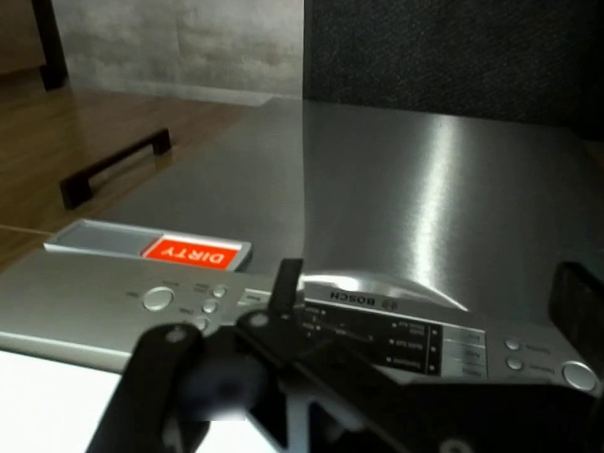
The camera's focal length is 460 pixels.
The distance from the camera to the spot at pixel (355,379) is 3 inches.
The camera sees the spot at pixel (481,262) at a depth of 17 inches.
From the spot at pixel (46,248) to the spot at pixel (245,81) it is 30 inches.
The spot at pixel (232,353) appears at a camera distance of 4 inches.
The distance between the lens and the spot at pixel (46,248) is 17 inches.
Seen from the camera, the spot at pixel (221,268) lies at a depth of 15 inches.
